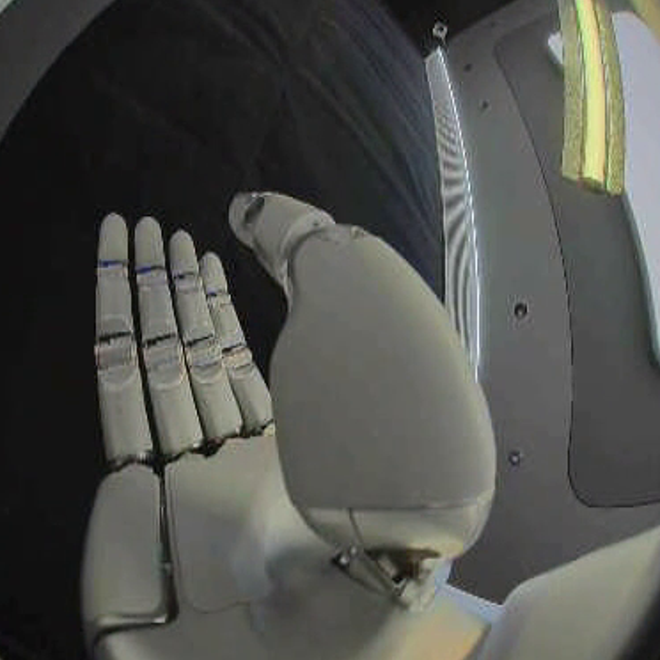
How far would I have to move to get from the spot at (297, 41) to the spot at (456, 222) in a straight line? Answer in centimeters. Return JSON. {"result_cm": 137.8}
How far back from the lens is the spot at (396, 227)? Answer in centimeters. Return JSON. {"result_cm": 114.6}
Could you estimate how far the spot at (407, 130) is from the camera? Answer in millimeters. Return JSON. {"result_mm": 1296}
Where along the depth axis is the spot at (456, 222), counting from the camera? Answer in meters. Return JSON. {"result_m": 1.547}
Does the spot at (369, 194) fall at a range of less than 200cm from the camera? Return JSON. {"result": true}
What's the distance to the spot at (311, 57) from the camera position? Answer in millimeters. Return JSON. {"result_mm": 771}
